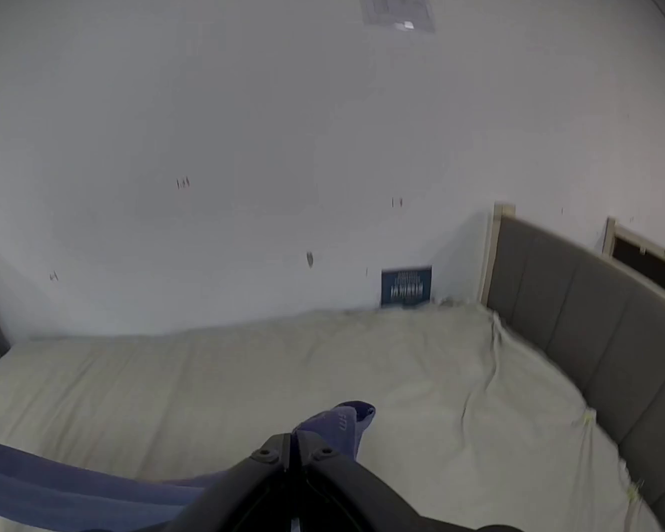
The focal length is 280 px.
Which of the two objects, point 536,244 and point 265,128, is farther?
point 265,128

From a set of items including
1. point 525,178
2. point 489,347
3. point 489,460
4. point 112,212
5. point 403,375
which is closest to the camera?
point 489,460

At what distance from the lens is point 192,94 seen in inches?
25.55

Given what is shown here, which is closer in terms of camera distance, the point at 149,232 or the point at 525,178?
the point at 149,232

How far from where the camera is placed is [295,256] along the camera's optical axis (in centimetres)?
85.3

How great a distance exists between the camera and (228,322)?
871mm

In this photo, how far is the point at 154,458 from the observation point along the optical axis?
371mm

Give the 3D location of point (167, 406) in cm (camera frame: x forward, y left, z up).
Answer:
(50.3, 36.6, -30.6)

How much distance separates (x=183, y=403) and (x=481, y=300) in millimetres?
964

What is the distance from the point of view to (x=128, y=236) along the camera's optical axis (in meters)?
0.74

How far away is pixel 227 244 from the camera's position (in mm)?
810

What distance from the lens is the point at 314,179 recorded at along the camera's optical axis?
78.5 cm

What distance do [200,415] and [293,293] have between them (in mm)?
483

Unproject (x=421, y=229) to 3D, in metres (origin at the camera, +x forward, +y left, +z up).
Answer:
(0.877, -0.281, 0.120)

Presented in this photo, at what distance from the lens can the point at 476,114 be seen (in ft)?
2.52

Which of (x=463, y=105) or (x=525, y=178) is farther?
(x=525, y=178)

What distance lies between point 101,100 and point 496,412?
130.5 centimetres

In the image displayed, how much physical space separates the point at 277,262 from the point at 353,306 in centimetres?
29.3

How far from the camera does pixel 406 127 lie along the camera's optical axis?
2.510 feet

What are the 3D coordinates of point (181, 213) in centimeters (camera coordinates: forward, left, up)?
(75.5, 43.7, 17.0)

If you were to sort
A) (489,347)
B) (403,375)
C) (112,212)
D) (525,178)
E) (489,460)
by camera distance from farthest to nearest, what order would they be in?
1. (525,178)
2. (112,212)
3. (489,347)
4. (403,375)
5. (489,460)

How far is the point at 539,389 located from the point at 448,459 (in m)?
0.28

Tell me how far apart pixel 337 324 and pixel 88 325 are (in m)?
0.97
